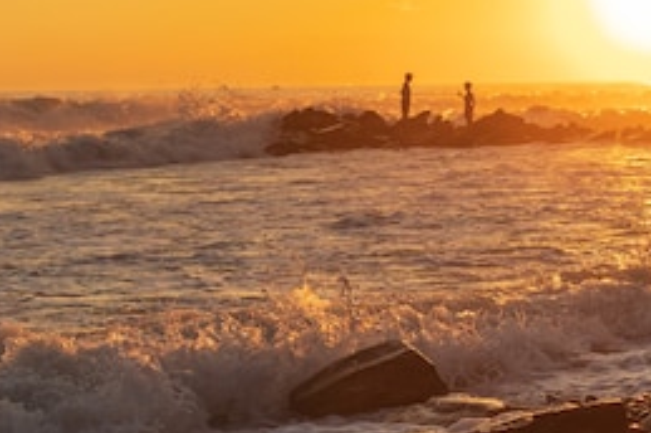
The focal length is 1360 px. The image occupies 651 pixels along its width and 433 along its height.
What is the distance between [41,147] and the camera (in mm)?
47542

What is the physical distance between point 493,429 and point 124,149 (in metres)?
42.1

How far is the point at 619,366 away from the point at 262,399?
12.8ft

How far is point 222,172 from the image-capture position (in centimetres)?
4284

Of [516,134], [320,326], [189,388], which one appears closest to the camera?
[189,388]

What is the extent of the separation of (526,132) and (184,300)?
4126 cm

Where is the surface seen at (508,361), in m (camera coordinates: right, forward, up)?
(1.77, 13.59, -1.41)

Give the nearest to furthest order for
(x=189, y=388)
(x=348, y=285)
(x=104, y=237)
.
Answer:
(x=189, y=388), (x=348, y=285), (x=104, y=237)

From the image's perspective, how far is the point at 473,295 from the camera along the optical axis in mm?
15776

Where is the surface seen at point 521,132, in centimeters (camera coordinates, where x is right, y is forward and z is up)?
(775, 5539, 338)

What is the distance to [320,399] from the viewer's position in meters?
11.8

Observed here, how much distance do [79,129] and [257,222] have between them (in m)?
42.6

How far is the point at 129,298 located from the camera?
1587 cm

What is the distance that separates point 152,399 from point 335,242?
10748 millimetres

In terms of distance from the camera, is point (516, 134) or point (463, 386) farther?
point (516, 134)

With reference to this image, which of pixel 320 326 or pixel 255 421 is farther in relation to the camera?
pixel 320 326

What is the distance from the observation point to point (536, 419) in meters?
10.3

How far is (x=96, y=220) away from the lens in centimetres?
2643

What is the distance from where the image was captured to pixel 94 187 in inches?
1467

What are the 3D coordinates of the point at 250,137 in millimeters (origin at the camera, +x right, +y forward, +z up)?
(-3142, 56521, 3298)

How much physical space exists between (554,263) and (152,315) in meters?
6.62

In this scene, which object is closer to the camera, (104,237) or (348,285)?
(348,285)

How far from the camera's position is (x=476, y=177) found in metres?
35.3
